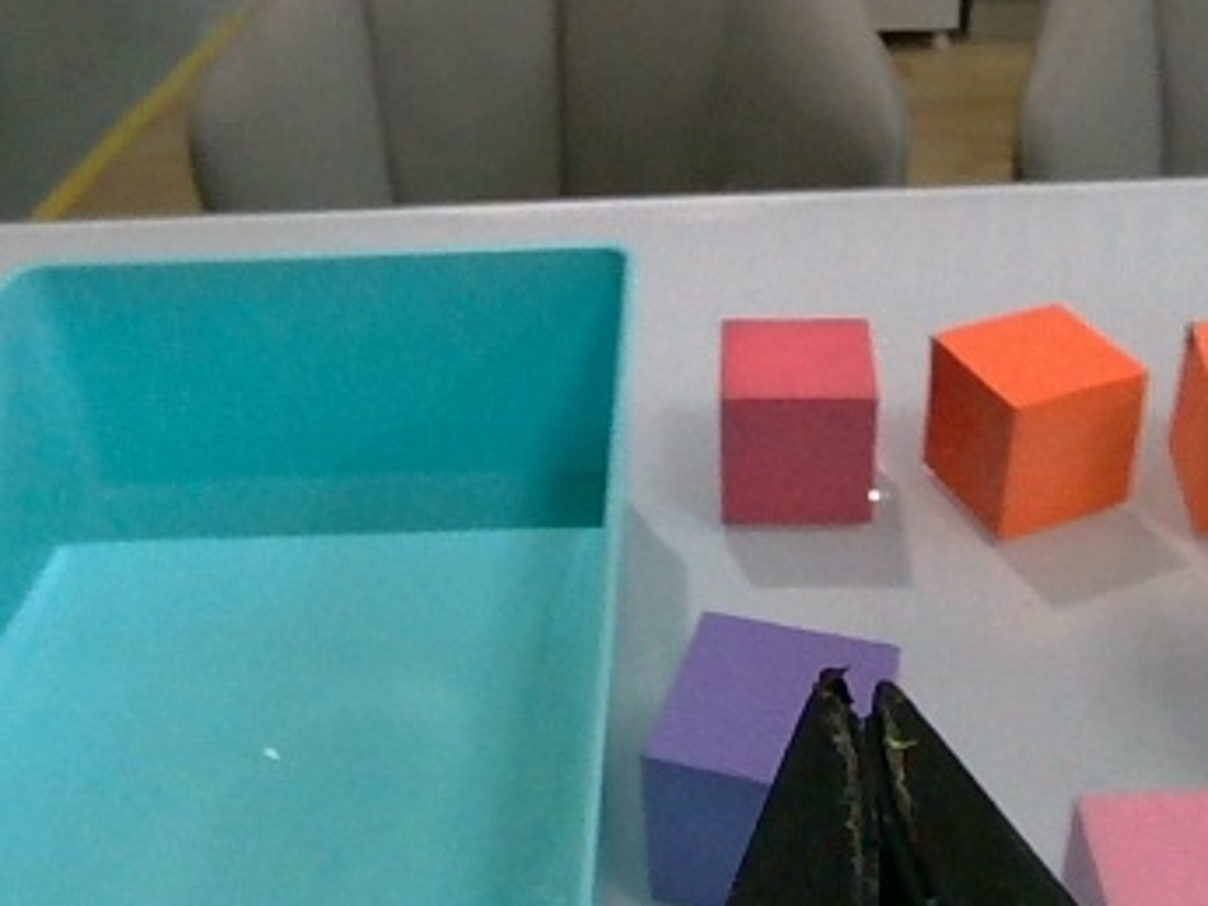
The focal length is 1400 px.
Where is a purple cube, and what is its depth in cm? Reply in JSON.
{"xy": [751, 750], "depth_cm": 36.1}
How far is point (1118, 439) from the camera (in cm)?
52.4
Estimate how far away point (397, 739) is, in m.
0.45
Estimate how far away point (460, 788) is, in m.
0.43
